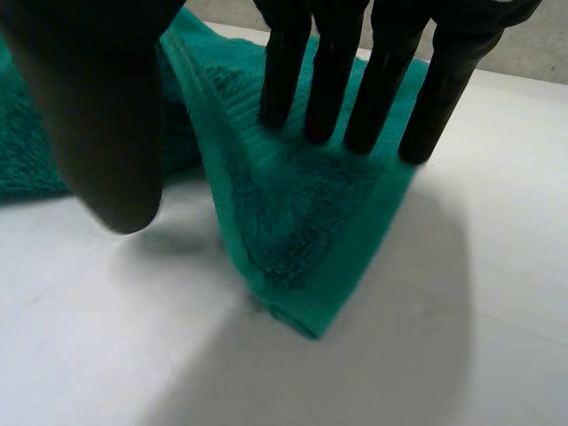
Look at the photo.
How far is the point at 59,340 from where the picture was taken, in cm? ~12.5 centimetres
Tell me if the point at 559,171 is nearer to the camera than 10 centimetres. no
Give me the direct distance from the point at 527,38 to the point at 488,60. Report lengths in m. ~0.051 metres
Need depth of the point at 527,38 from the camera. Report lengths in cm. ~49.0 centimetres
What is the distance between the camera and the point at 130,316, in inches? ~5.2 inches
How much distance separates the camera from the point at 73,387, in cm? ~11.2 centimetres
